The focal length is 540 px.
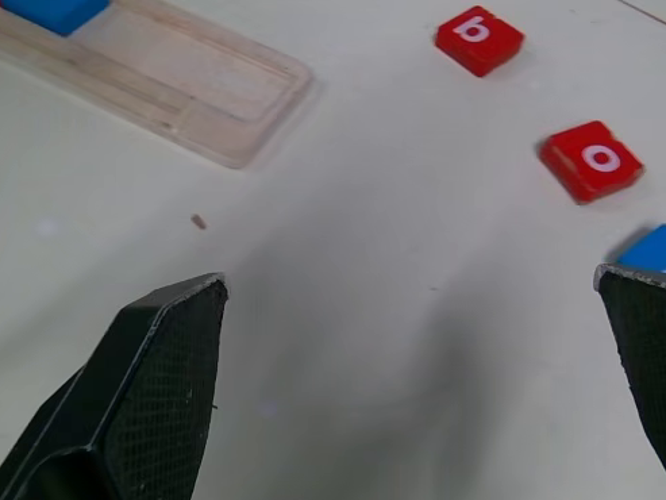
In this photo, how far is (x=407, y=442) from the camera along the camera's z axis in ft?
0.497

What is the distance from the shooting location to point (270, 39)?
0.244 metres

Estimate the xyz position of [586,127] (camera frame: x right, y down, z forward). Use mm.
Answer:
(105, -51, 217)

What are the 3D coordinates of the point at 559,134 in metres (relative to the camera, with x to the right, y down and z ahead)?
(0.093, -0.047, 0.214)

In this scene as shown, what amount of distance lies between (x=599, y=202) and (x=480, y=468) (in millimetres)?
119

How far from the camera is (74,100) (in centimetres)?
21.2

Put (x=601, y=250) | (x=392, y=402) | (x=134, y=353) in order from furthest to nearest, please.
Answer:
(x=601, y=250)
(x=392, y=402)
(x=134, y=353)

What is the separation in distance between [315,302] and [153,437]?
4.22 inches

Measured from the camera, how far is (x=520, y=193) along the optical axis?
0.677 feet

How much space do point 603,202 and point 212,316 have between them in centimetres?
17.4

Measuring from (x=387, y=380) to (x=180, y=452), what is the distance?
9.4 centimetres

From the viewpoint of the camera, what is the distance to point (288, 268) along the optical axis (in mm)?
180

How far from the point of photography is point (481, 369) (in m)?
0.164

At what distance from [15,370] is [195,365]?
97mm

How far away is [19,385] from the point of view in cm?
15.0

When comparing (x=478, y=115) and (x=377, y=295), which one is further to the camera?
(x=478, y=115)

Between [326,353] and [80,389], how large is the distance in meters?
0.105

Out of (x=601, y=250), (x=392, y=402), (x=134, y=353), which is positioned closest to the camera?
(x=134, y=353)

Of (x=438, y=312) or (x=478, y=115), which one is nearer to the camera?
(x=438, y=312)

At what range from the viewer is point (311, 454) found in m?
0.145

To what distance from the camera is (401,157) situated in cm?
21.2

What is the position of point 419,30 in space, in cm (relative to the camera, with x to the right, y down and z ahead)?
(4.2, -10.5, 25.7)

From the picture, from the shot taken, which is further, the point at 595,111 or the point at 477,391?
the point at 595,111
